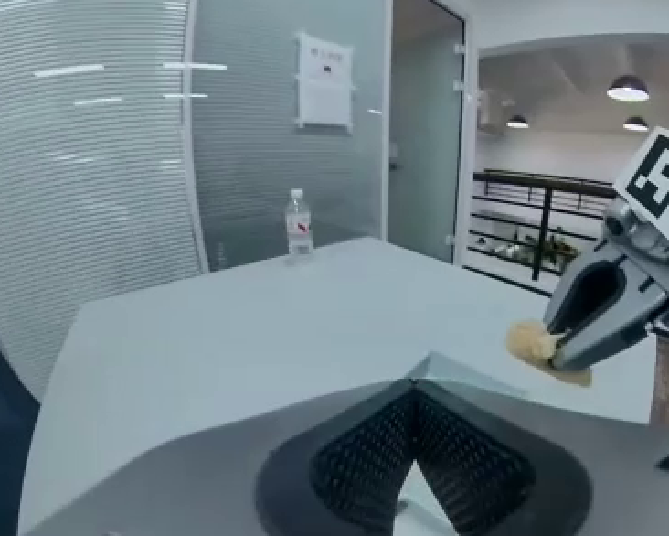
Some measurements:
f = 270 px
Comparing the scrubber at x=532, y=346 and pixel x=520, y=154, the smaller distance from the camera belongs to the scrubber at x=532, y=346.
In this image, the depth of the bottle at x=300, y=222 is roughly 30.2 inches.
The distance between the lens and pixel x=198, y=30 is 34.0 inches.
